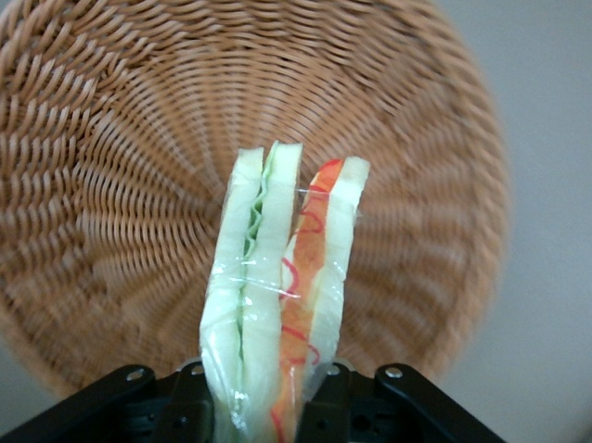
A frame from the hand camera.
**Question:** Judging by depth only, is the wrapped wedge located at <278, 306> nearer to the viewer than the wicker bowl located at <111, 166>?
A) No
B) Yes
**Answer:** B

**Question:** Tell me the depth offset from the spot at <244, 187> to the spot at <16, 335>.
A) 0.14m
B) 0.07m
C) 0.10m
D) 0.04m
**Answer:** B

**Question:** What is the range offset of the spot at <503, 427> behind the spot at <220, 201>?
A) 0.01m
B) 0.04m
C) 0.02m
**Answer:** B

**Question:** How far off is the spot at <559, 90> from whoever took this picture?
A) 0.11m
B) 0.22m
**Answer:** B

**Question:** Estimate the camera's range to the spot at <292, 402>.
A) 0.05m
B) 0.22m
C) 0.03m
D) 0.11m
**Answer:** D

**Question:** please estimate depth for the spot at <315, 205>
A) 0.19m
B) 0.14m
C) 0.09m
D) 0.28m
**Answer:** B

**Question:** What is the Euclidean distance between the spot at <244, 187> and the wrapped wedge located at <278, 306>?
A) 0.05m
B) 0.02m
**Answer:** A

